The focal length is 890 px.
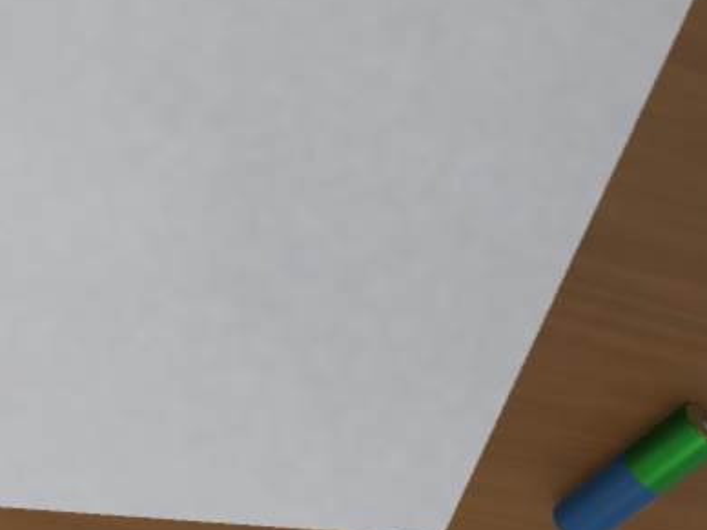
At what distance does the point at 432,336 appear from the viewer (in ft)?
0.645

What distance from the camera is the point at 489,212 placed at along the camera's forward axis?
176 mm

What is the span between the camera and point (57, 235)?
171mm

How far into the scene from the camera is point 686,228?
0.839 ft

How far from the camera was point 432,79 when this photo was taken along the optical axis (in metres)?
0.156

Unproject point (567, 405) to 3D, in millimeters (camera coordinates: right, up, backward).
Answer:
(71, -47, -301)

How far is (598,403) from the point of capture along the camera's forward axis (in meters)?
0.302

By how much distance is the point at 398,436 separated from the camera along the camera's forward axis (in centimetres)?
21.8

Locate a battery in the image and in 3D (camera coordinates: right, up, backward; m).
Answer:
(640, 474), at (0.095, -0.070, -0.304)

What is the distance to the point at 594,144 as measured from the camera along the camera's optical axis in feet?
0.549

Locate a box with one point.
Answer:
[170,141]
